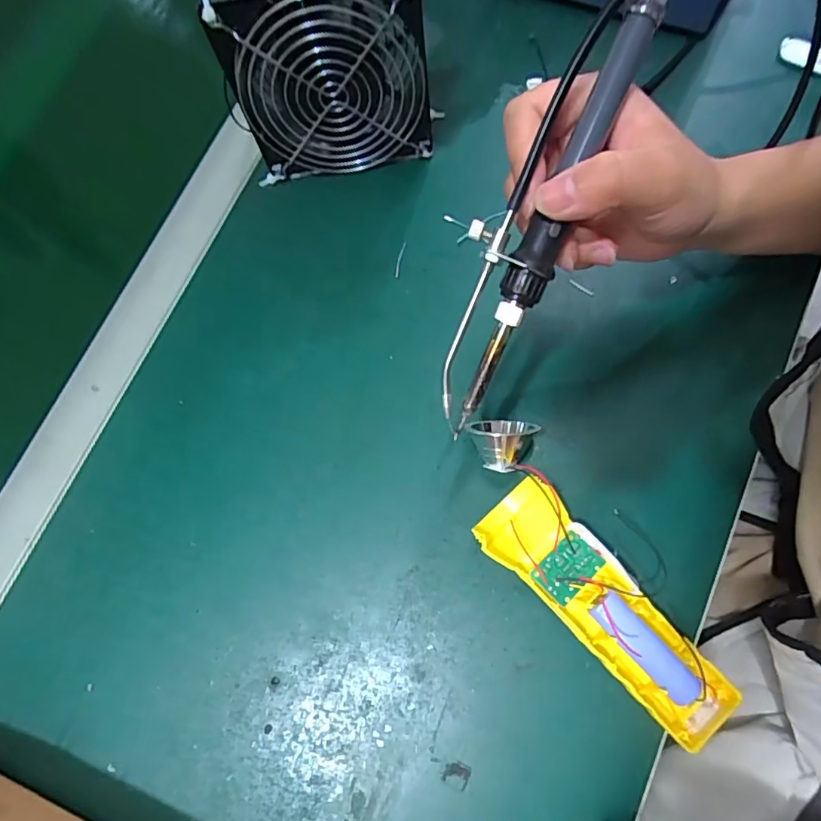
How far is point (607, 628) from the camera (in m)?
0.276
